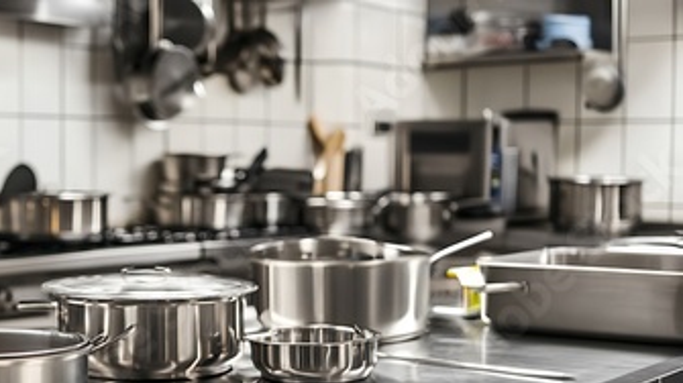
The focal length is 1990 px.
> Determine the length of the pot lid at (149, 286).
Approximately 25 cm.
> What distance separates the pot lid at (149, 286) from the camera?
Approximately 234 cm.
